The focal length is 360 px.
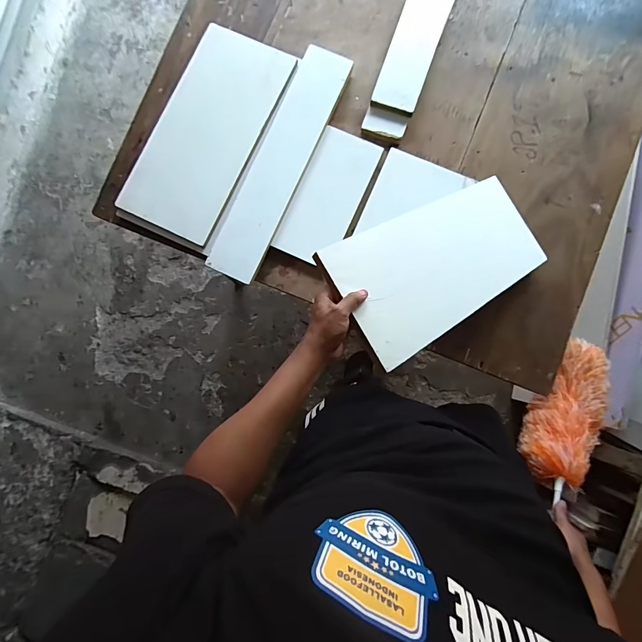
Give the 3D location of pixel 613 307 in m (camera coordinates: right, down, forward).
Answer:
(0.967, -0.046, 1.182)

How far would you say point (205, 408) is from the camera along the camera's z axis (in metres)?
1.563

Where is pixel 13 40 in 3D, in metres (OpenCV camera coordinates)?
(-1.317, -1.203, 1.531)

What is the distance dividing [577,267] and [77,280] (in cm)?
185.7

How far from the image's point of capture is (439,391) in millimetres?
1544

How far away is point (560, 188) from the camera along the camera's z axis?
0.806 meters

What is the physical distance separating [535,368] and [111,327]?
64.42 inches

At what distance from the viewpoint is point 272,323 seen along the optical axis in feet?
5.171

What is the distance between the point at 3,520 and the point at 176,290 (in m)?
1.251

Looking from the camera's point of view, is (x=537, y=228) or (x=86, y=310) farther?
(x=86, y=310)

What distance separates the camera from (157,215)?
30.32 inches

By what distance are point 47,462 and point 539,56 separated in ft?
7.277

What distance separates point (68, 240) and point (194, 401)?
36.88 inches

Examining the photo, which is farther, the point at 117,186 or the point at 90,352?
the point at 90,352

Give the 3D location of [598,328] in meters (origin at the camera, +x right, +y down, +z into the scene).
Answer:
(0.936, 0.025, 1.204)

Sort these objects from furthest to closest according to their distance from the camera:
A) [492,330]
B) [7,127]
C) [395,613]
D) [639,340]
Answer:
[7,127], [639,340], [492,330], [395,613]

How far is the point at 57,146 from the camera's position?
1.630 m

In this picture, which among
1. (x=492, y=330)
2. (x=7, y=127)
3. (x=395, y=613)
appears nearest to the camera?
(x=395, y=613)

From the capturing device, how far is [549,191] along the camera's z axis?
80.4 centimetres

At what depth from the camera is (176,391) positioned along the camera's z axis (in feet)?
5.194

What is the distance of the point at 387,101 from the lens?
794 millimetres

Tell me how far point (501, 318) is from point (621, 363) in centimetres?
67.5

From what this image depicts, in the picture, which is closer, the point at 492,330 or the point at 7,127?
the point at 492,330
